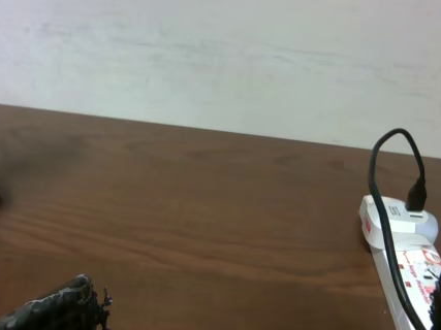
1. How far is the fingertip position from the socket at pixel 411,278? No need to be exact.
approximately 10 inches
